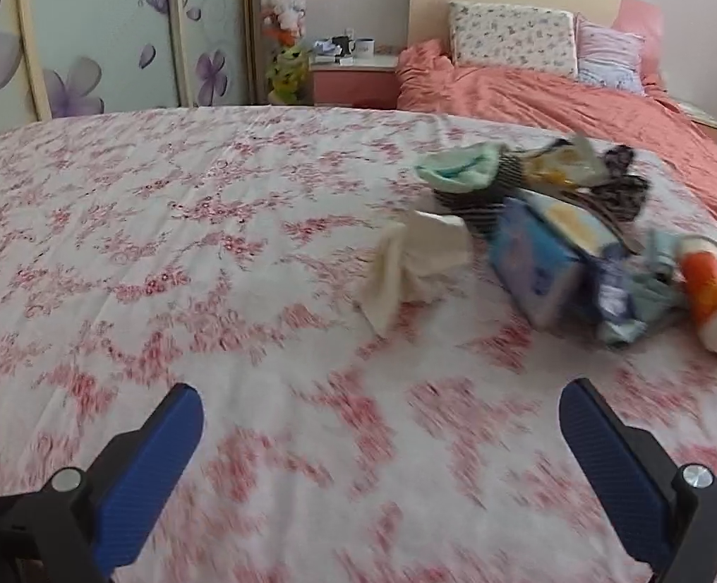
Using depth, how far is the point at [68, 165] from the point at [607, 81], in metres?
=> 2.28 meters
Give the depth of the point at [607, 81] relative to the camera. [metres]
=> 1.75 meters
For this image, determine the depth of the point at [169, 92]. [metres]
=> 1.44 meters
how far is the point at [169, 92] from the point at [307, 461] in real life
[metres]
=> 1.67 meters
